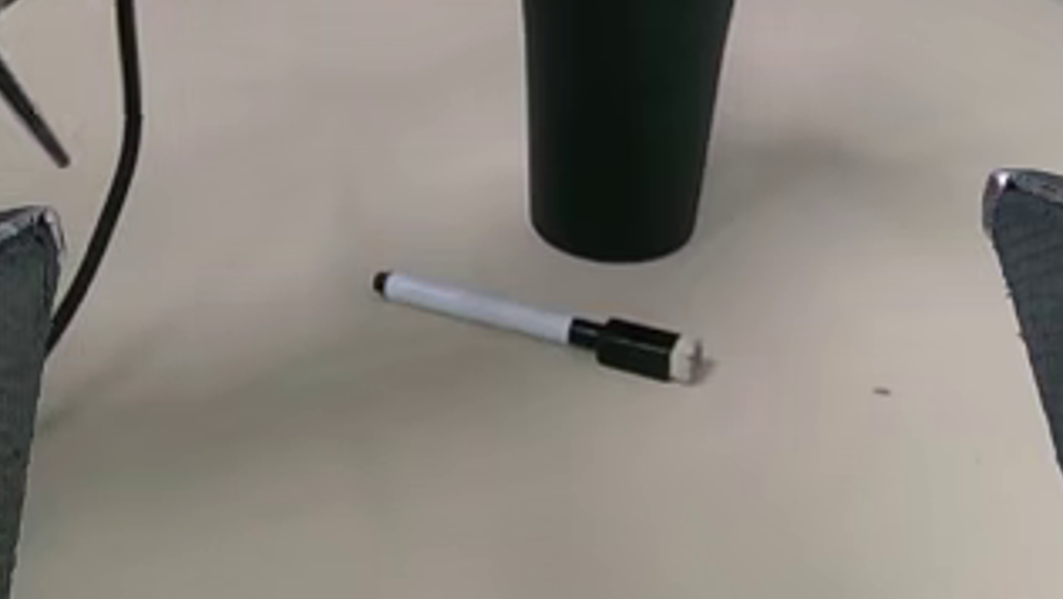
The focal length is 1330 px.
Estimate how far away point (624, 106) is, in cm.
43.7
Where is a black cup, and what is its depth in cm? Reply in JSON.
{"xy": [624, 166], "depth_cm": 44.9}
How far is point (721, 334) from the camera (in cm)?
42.1
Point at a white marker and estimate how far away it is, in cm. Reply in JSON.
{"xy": [661, 355], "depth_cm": 39.6}
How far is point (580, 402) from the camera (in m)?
0.389
